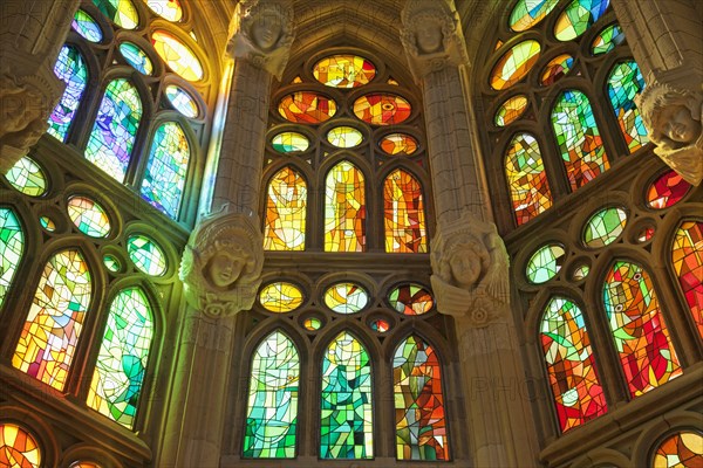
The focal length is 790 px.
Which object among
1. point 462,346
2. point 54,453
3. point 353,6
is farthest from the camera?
point 353,6

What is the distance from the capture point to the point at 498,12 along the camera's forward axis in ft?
44.3

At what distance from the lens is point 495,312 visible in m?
9.28

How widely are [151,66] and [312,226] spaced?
11.4ft

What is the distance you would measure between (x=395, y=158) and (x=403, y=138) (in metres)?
0.67

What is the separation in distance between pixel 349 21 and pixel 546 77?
14.4 feet

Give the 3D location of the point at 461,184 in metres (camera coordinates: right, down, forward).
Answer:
(1.43, -0.65, 10.33)

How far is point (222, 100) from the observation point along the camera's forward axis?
479 inches

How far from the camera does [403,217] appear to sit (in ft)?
40.1

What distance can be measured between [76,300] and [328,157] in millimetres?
5202

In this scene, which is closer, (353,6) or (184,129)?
(184,129)

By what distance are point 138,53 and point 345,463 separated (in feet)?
22.4

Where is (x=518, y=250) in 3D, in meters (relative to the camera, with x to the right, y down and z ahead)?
(2.27, 0.23, 10.76)

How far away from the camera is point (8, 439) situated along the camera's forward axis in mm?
7477

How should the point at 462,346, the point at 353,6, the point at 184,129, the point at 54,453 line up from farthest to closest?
the point at 353,6, the point at 184,129, the point at 462,346, the point at 54,453

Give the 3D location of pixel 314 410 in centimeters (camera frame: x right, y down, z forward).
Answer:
(-46, 219, 985)

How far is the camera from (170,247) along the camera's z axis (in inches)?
414

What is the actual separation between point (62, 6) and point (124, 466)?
16.1 feet

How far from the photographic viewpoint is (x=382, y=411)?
9820 millimetres

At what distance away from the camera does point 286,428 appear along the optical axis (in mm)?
9719

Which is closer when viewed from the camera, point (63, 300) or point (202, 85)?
point (63, 300)

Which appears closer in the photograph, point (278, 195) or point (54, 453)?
point (54, 453)

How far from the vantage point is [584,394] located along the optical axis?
8.94 m
